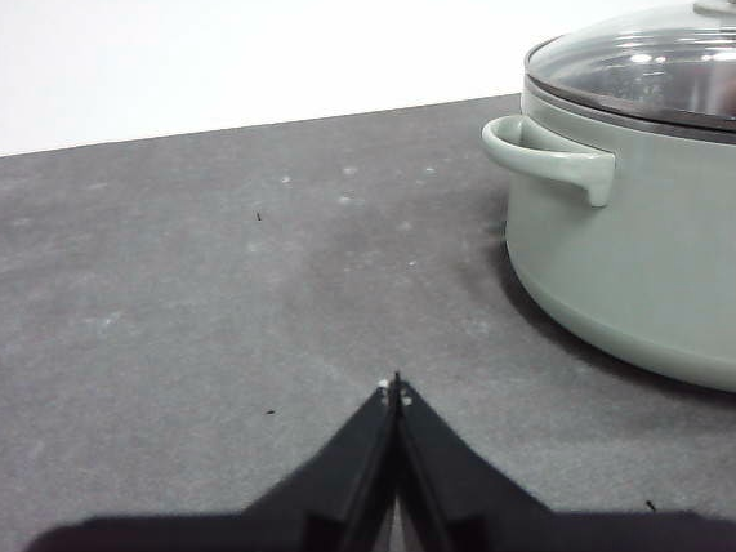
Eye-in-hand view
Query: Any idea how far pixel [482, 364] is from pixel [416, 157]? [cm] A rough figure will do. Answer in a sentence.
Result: The real-world distance between pixel [482, 364] and pixel [416, 157] is approximately 33 centimeters.
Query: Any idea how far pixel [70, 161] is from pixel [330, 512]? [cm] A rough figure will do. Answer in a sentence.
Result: The real-world distance between pixel [70, 161] and pixel [330, 512] is approximately 69 centimeters.
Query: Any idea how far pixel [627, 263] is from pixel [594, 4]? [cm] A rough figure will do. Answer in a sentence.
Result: The real-world distance between pixel [627, 263] and pixel [594, 4] is approximately 61 centimeters.
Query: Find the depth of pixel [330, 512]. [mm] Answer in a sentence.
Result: The distance between the lens and pixel [330, 512] is 78 millimeters.
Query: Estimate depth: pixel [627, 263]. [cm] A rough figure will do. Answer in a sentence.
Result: The distance between the lens and pixel [627, 263] is 26 centimeters.
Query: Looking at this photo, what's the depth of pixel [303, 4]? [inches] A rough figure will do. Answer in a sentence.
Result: The depth of pixel [303, 4] is 27 inches.
